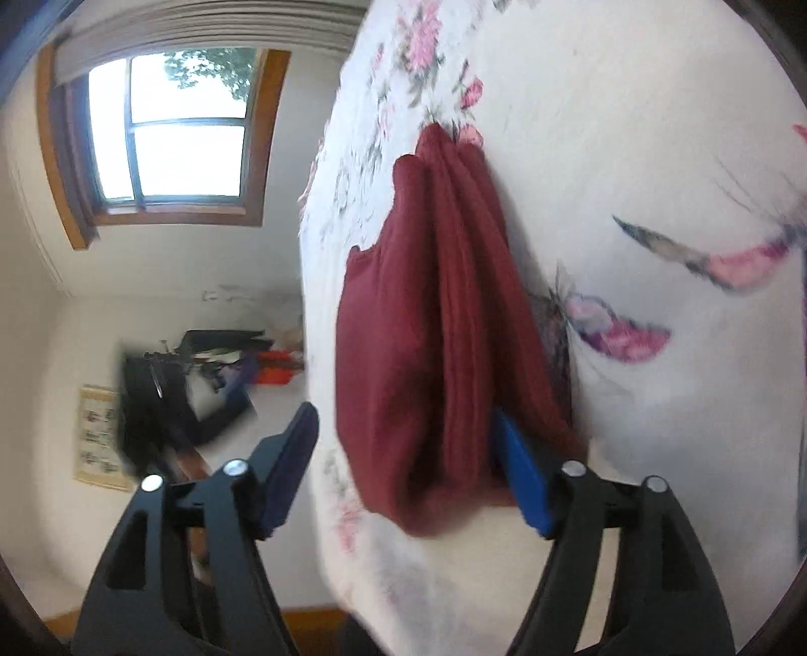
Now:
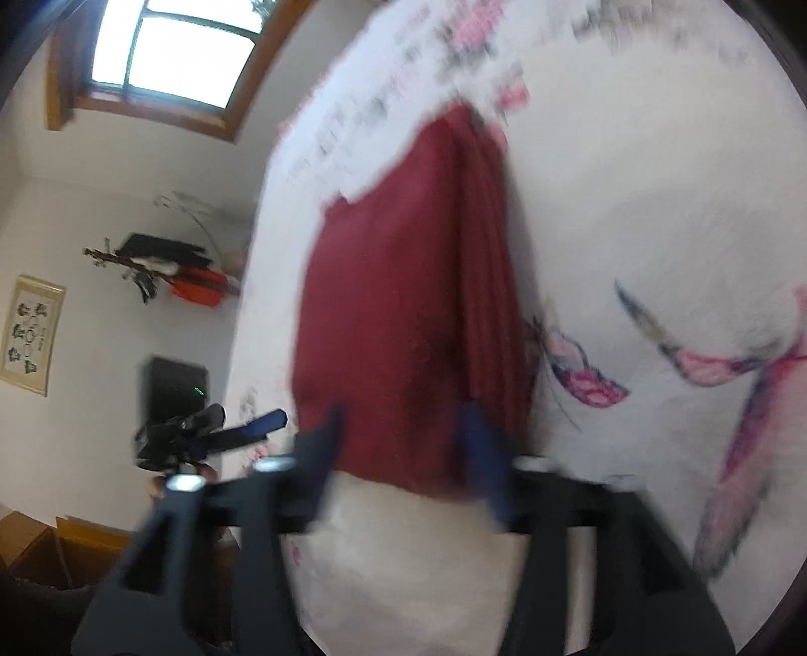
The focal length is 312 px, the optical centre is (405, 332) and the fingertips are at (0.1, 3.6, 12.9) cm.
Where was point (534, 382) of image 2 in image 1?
[567, 358]
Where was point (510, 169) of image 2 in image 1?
[489, 159]
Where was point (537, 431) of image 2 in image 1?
[584, 412]
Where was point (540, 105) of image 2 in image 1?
[494, 88]
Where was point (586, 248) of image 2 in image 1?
[576, 201]
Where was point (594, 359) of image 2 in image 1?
[621, 308]
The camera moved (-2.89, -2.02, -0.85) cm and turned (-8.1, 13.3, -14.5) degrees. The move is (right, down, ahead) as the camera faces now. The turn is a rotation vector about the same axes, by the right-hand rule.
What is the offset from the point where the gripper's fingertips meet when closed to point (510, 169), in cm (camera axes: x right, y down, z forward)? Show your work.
Same point in image 1: (489, 159)
Lens distortion: large, but it mostly cancels out here
Without the rotation = (489, 159) rotated by (8.1, -13.3, 14.5) degrees = (466, 127)
Shift in x = 466 - 510 = -44 px
Pixels from centre = 466 - 405 = 61 px
Depth = (focal length × move right - pixels from centre × move ahead) / shift = (312 × (-2.89) - 61 × (-0.85)) / (-44) = (-901.68 - (-51.85)) / (-44) = -849.83 / (-44) = 19.3 cm
Right of the camera ≈ 7.6 cm
Down from the camera ≈ -11.7 cm
From the fingertips = (right, down, depth) - fingertips = (7.6, -11.7, 19.3) - (0.1, 3.6, 12.9) = (7.5, -15.3, 6.4) cm
Between the fingers? no
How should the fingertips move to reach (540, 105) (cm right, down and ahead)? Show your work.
Same point in image 1: (494, 88)
Lens distortion: too large to triangulate
Depth ≈ 18.0 cm
Right of the camera ≈ 10.8 cm
Down from the camera ≈ -18.0 cm
From the fingertips = (right, down, depth) - fingertips = (10.8, -18.0, 18.0) - (0.1, 3.6, 12.9) = (10.7, -21.6, 5.1) cm
Between the fingers? no
